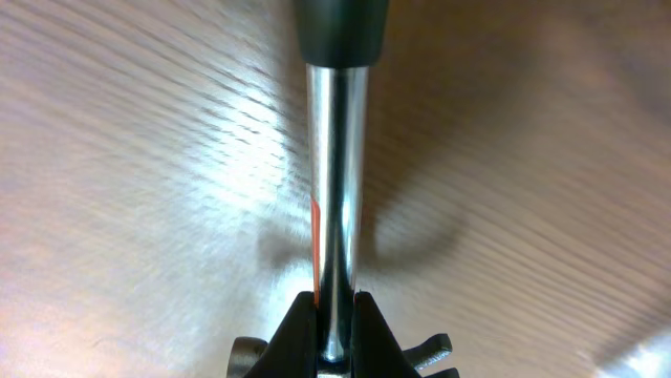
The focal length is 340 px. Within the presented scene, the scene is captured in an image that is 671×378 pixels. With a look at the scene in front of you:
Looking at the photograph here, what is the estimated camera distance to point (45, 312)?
0.139m

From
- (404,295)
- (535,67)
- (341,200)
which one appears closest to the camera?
(341,200)

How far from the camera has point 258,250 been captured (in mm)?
118

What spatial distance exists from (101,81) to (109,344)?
119mm

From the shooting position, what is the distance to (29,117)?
9.6 centimetres

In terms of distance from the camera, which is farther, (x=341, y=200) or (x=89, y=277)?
(x=89, y=277)

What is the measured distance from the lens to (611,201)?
4.06 inches

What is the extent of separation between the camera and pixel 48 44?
86mm

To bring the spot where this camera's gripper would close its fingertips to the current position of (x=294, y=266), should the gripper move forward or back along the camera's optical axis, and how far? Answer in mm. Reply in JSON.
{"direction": "forward", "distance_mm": 26}

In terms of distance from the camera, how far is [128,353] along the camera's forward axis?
0.495 feet

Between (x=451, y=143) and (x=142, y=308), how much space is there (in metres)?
0.132

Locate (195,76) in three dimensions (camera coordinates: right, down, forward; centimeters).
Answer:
(-3.7, -3.0, 8.9)

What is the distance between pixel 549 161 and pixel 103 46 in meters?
0.125

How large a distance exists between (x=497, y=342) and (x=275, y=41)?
13.9 cm

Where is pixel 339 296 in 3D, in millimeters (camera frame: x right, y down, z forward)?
(0, 24, 76)

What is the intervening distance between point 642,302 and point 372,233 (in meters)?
0.105

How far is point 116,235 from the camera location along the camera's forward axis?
117 millimetres

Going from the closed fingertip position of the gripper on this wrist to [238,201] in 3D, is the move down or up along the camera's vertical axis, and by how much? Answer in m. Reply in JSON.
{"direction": "up", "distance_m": 0.030}

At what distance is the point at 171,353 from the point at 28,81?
11.8cm

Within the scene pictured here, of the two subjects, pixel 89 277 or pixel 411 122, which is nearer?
pixel 411 122

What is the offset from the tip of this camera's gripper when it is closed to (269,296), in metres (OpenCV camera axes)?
(-0.025, 0.007, 0.034)

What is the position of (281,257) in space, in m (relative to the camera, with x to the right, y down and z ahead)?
(-0.020, 0.024, 0.119)

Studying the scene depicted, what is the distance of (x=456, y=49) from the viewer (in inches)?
3.29

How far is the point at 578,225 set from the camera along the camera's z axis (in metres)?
0.108

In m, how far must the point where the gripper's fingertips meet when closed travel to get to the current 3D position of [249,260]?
0.040

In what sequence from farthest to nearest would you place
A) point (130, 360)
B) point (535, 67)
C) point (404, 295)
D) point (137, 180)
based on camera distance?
point (130, 360)
point (404, 295)
point (137, 180)
point (535, 67)

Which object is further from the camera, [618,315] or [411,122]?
[618,315]
